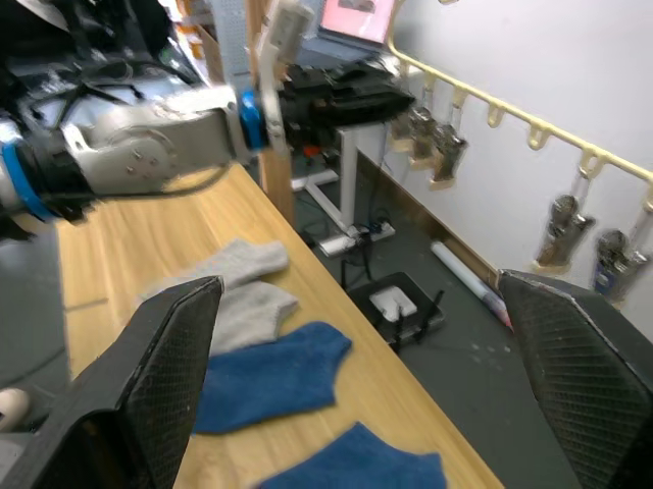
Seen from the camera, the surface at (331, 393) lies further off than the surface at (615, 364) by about 31.4 centimeters.
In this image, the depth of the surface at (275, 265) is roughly 50.3 centimeters.
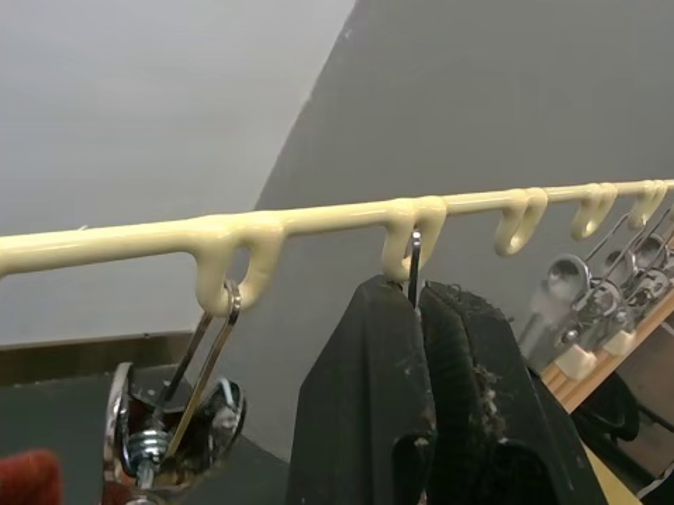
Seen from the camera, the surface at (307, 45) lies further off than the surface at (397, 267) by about 73.9 centimeters.
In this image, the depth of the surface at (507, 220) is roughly 13.2 centimeters.
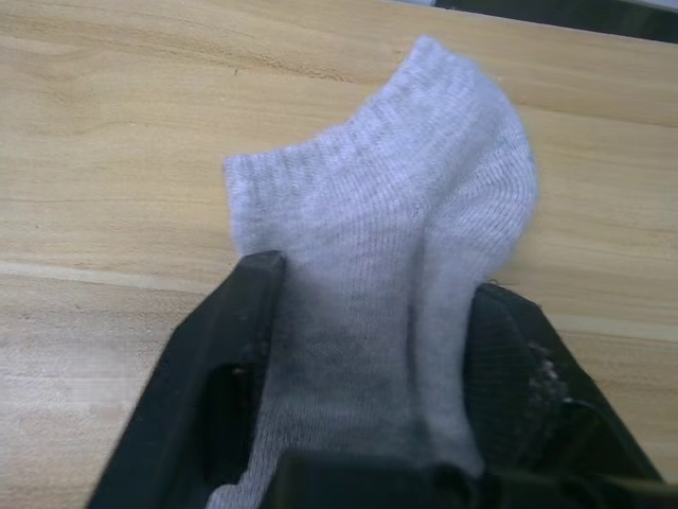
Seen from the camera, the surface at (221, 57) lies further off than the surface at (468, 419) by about 4.9 centimeters.
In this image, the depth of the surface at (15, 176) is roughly 11.7 centimeters.
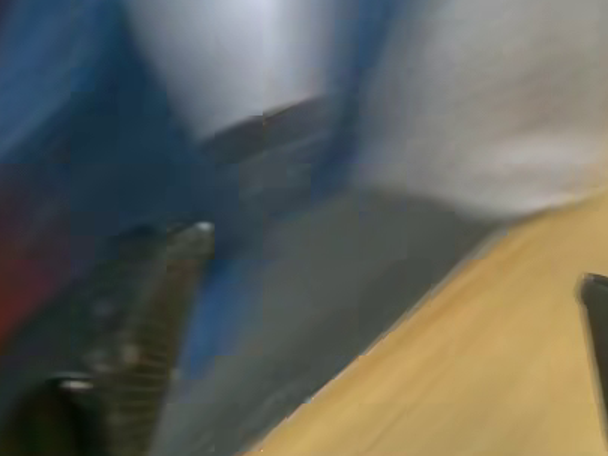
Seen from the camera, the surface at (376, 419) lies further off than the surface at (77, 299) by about 16.7 centimeters.
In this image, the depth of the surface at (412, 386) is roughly 24.9 centimeters.
